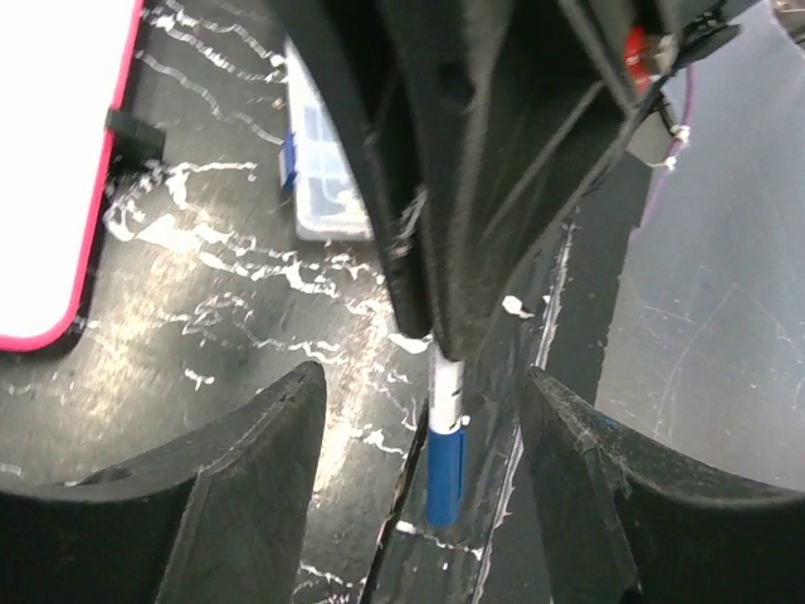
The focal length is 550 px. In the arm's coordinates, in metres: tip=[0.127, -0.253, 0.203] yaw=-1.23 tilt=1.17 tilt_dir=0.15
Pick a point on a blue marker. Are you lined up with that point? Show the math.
Blue marker: at (447, 439)
Going straight down, the gripper lands at: (293, 412)
Gap right in the image ≈ 0.020 m
Gap up in the image ≈ -0.018 m
Image right, in the arm's axes = (cos(yaw), sin(yaw)) = (cos(-1.23), sin(-1.23)) = (0.334, -0.942)
Image up, in the arm's axes = (-sin(yaw), cos(yaw)) = (0.942, 0.334)
Move = gap right * image right + gap up * image up = 0.020 * (0.334, -0.942) + (-0.018) * (0.942, 0.334) = (-0.010, -0.025) m
New position = tip + move = (0.127, -0.253) + (-0.010, -0.025) = (0.117, -0.278) m
Distance to move = sqrt((-0.010)^2 + (-0.025)^2) = 0.027 m
Lined up (within 0.02 m)? 0.027 >= 0.02, so no
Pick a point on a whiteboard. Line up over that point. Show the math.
Whiteboard: at (16, 63)
Going straight down, the gripper lands at: (293, 412)
Gap right in the image ≈ -0.157 m
Gap up in the image ≈ 0.169 m
Image right, in the arm's axes = (cos(yaw), sin(yaw)) = (cos(-1.23), sin(-1.23)) = (0.334, -0.942)
Image up, in the arm's axes = (-sin(yaw), cos(yaw)) = (0.942, 0.334)
Move = gap right * image right + gap up * image up = -0.157 * (0.334, -0.942) + 0.169 * (0.942, 0.334) = (0.107, 0.204) m
New position = tip + move = (0.127, -0.253) + (0.107, 0.204) = (0.234, -0.049) m
Distance to move = sqrt(0.107^2 + 0.204^2) = 0.230 m
Lined up before the move (within 0.02 m)? 0.230 >= 0.02, so no
